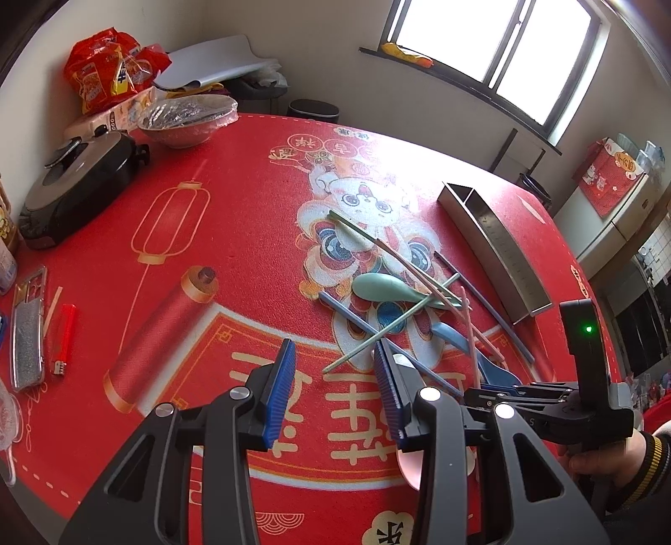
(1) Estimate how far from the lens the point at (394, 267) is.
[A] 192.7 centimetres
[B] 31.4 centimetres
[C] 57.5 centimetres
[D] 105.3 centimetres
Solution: [B] 31.4 centimetres
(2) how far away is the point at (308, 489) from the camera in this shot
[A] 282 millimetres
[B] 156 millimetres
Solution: [B] 156 millimetres
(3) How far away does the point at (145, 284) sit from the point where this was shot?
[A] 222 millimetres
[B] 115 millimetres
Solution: [A] 222 millimetres
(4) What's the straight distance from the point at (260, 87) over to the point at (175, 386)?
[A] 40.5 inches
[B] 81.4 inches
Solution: [A] 40.5 inches
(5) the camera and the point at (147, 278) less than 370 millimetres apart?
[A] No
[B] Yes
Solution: [B] Yes
